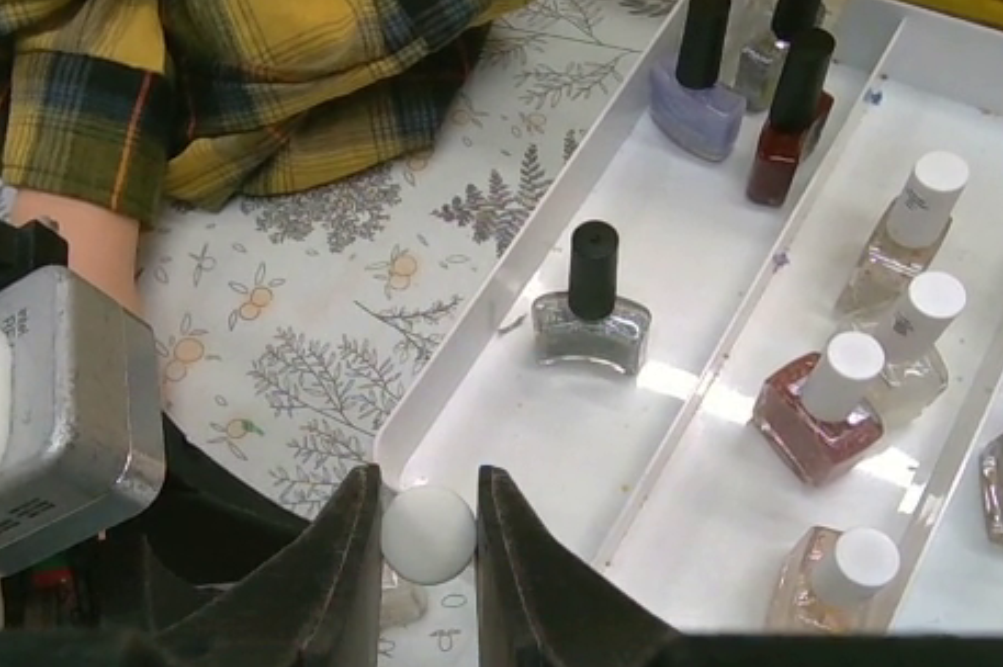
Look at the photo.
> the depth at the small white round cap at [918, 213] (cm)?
Somewhere near 27 centimeters.
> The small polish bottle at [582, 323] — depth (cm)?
It's about 29 centimeters away.
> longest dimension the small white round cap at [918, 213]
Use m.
0.03 meters, roughly.
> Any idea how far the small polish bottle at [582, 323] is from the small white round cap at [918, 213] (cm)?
That's roughly 11 centimeters.
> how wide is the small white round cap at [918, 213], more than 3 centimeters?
No.
